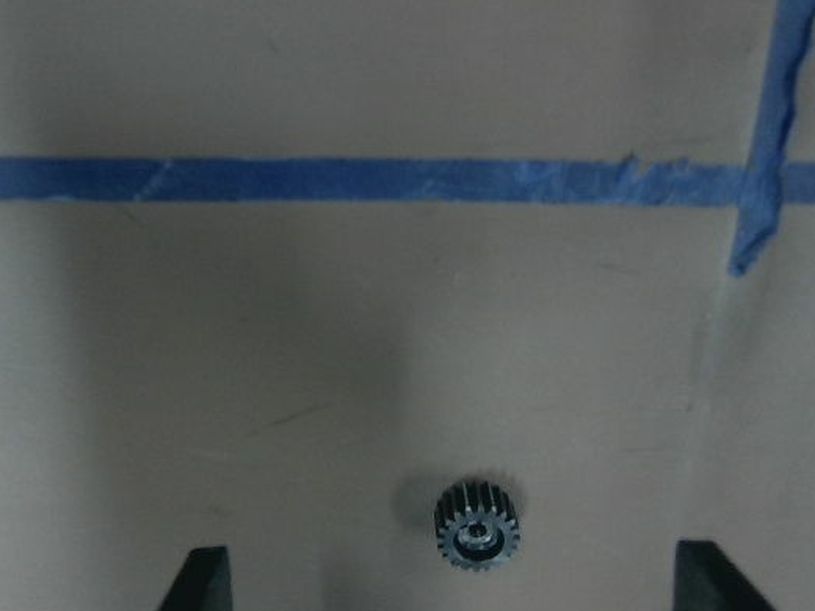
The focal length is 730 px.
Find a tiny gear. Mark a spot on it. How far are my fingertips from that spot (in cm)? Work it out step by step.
Where the fingertips would meet: at (447, 559), depth: about 16.0 cm
Tiny gear: at (475, 514), depth: about 18.7 cm
Ahead = object depth - fingertip depth = 18.7 - 16.0 = 2.7 cm
Right of the fingertips: about 0.9 cm
Down from the fingertips: about -0.2 cm
Distance = sqrt(ahead^2 + right^2 + down^2) = sqrt(2.7^2 + 0.9^2 + (-0.2)^2) = 2.9 cm
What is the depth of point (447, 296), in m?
0.176
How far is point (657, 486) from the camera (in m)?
0.196
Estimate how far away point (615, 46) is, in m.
0.157
